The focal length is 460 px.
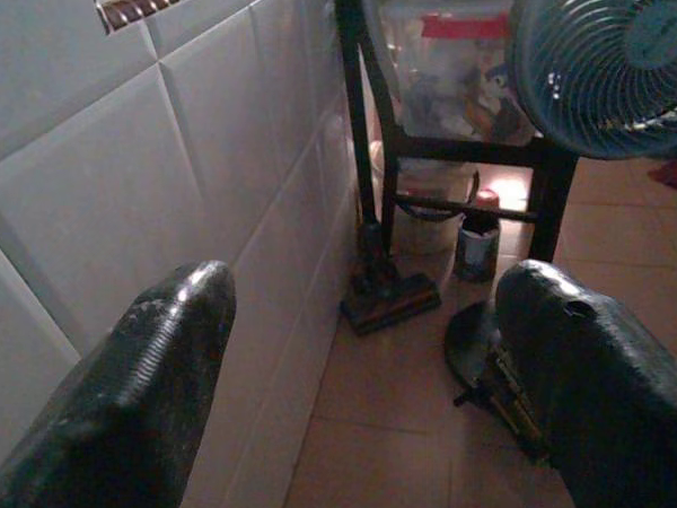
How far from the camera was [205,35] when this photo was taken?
403 millimetres

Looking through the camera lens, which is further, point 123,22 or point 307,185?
point 307,185

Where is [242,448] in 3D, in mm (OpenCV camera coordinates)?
(-116, 233, 550)

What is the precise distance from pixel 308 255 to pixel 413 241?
1.287 feet

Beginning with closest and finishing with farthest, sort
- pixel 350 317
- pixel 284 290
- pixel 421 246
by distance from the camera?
pixel 284 290
pixel 350 317
pixel 421 246

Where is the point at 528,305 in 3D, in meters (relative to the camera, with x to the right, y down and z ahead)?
(0.033, 0.009, 0.081)

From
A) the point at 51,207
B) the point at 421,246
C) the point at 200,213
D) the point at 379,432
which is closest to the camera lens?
the point at 51,207

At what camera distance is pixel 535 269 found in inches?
3.66

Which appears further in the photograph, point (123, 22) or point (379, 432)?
point (379, 432)

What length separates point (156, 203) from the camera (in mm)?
361

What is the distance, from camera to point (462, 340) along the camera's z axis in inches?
35.24

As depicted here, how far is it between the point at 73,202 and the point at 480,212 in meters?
0.78

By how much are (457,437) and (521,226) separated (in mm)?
569

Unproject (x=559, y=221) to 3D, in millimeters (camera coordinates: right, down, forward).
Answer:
(334, -49, 702)

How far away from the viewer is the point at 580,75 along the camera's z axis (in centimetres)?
45.7

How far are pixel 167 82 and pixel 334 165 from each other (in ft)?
1.56

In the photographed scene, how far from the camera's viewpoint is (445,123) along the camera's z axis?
0.82m

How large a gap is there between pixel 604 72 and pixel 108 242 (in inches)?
18.53

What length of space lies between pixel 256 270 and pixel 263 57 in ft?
0.79

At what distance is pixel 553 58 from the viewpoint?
45.2 centimetres

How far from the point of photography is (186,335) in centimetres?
7.4

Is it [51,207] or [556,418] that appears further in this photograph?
[51,207]

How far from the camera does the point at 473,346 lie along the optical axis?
2.902 ft
